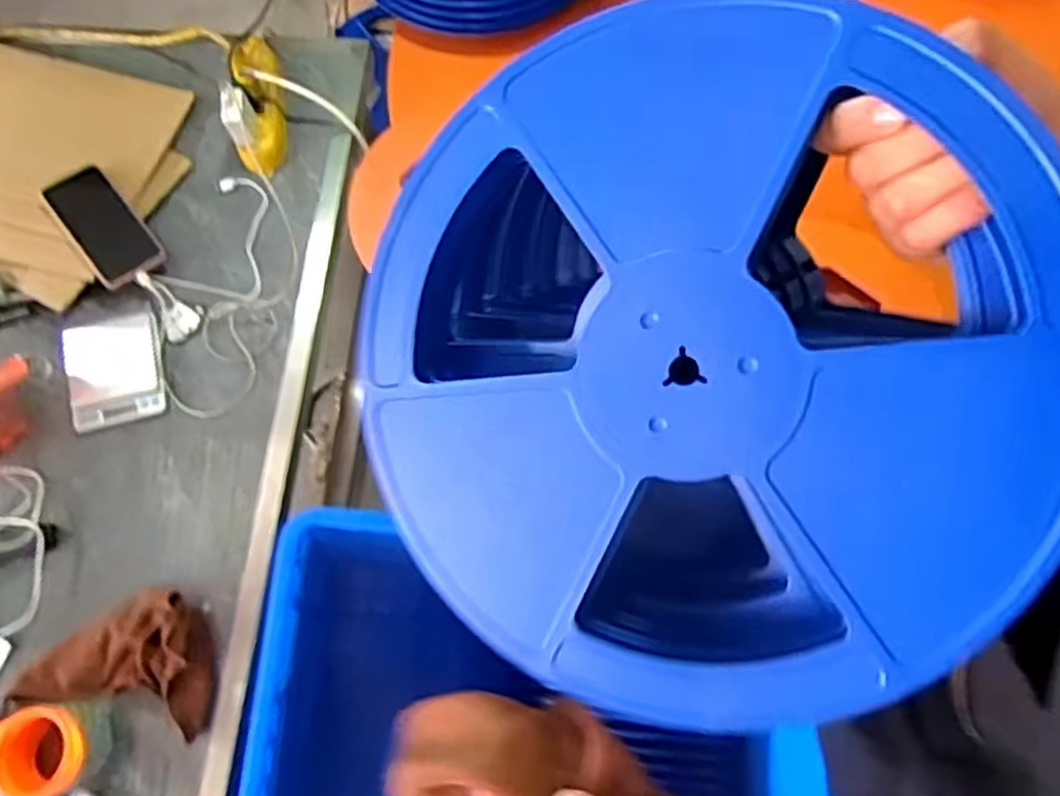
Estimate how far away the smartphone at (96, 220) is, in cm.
91.9
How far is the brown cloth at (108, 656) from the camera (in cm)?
77.2
